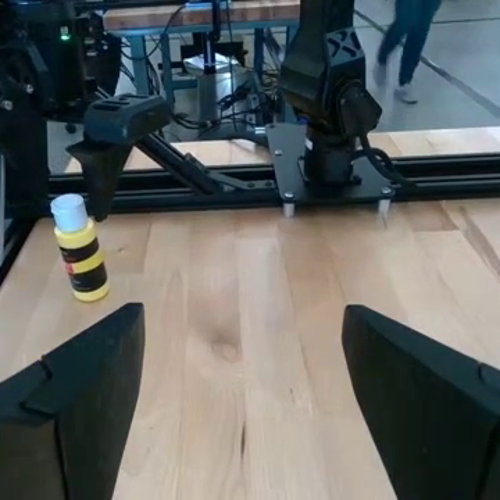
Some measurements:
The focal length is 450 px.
Input: The length of the yellow bottle is what (m)? Just the number.
Output: 0.102
Input: What gripper opening do I need for the yellow bottle (m)? Just the number.
Output: 0.032
Input: From the camera, how far is the yellow bottle (m)? Just the number.
Output: 0.373
